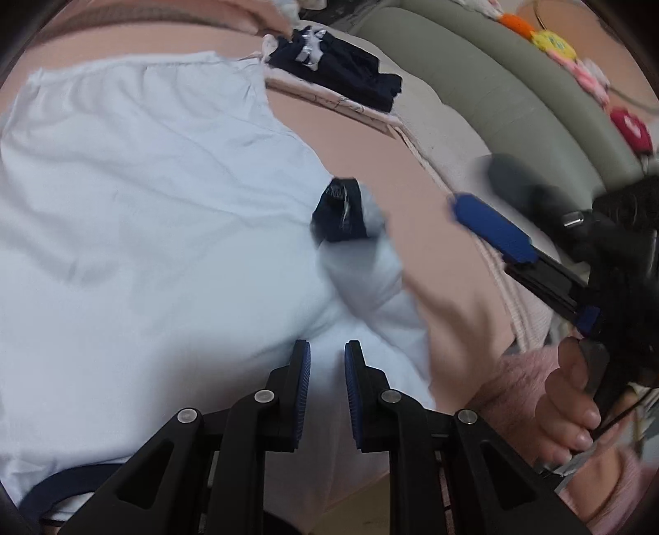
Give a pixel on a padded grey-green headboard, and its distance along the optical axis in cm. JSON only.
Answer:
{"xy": [507, 95], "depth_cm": 48.0}

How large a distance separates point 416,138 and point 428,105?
237 mm

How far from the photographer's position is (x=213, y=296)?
0.12m

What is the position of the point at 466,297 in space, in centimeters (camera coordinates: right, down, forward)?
(16.1, 2.3, 26.1)

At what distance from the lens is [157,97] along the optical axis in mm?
151

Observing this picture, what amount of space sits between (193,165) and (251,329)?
11.7 centimetres

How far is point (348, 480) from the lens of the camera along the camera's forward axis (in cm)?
11.0

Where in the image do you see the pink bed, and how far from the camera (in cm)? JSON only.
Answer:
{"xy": [371, 152], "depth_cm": 29.5}

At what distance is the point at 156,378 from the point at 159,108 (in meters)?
0.21

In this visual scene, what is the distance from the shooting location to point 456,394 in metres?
0.19

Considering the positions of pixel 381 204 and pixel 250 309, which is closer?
pixel 250 309

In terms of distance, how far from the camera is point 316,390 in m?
0.12

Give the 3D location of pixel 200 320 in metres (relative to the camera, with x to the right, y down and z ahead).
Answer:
(-0.060, 0.020, 0.108)

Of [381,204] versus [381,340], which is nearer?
[381,340]

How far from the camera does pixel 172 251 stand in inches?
4.48

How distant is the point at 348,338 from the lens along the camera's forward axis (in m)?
0.14

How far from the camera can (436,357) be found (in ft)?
0.64

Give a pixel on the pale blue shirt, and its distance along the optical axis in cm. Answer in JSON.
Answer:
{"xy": [144, 214], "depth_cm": 11.3}

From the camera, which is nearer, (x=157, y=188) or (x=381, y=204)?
(x=157, y=188)

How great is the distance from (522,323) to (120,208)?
17.91 inches
